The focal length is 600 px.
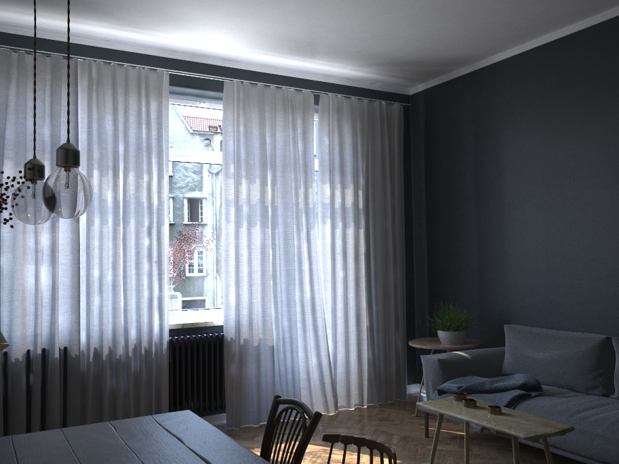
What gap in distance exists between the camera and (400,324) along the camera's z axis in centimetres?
555

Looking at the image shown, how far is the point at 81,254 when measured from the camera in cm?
425

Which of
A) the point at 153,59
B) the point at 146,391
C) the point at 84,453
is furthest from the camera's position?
the point at 153,59

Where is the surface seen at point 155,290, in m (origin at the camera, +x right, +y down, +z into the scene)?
(-1.15, 0.44, 4.52)

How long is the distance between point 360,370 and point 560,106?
8.98ft

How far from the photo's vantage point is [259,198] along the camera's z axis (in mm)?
4955

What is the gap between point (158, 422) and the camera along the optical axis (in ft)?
7.39

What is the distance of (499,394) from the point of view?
389 cm

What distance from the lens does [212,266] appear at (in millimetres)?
5133

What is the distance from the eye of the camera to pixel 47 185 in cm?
136

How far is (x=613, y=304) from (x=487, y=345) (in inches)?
49.2

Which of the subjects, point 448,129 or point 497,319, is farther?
point 448,129

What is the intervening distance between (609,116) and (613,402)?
1914 millimetres

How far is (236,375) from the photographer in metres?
4.75

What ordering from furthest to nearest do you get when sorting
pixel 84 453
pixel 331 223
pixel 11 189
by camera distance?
pixel 331 223, pixel 11 189, pixel 84 453

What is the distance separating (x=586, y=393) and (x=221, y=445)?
9.37 ft

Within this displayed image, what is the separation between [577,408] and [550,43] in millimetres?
2703

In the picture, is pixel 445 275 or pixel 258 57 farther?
pixel 445 275

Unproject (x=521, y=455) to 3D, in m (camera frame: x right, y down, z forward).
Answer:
(1.40, 1.48, 3.95)

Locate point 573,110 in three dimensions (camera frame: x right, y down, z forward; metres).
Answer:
(1.94, -0.89, 4.37)

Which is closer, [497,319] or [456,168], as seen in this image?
[497,319]

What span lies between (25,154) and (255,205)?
1717 millimetres

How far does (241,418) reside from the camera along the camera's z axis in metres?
4.79
